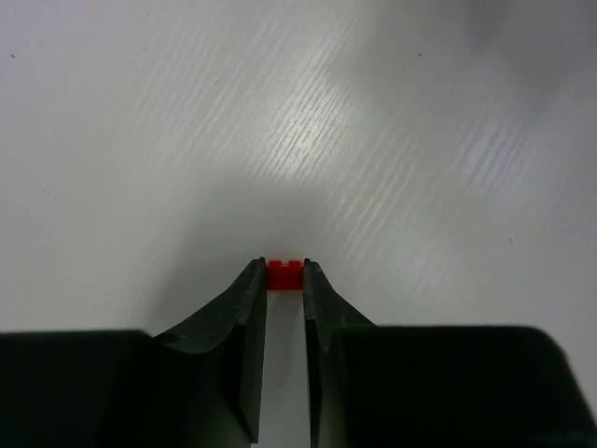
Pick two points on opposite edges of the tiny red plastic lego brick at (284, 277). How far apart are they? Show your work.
Physical span: about 1.1 cm
Endpoints: (284, 263), (284, 290)
Apparent span = 290 - 263 = 27 px
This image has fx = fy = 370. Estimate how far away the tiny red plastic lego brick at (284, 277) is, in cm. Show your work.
Depth = focal length * physical span / apparent span = 370 * 1.1 / 27 = 15.1 cm
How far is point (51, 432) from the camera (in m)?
0.029
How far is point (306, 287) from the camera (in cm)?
12.3
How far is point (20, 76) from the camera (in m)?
0.133
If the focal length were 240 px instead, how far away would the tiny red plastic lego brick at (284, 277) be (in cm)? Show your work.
Depth = focal length * physical span / apparent span = 240 * 1.1 / 27 = 9.8 cm
